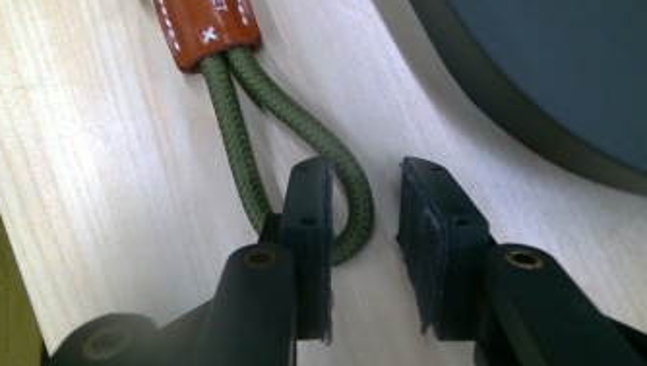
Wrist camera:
Less than 58 millimetres from the camera: is that where the red-brown leather tag seen at (x=202, y=0) is? Answer: No
How far from the camera would you say the surface at (x=30, y=177) is in millimeters? No need to be exact. Answer: I'd say 131 millimetres.
Camera distance of the surface at (x=70, y=262) in millimeters? No need to be exact. Answer: That's 129 millimetres.
How far does the camera sit from the surface at (x=549, y=16) in millimeters? No need to be exact. Answer: It's about 108 millimetres away.
The surface at (x=175, y=148) is how far from the camera in millimeters? No need to be exact. Answer: Roughly 124 millimetres.
distance camera the surface at (x=431, y=122)
(in millimeters) No need to be exact. Answer: Depth: 114 millimetres.
Which has the larger depth value, the surface at (x=320, y=252) or the surface at (x=18, y=235)? Answer: The surface at (x=18, y=235).
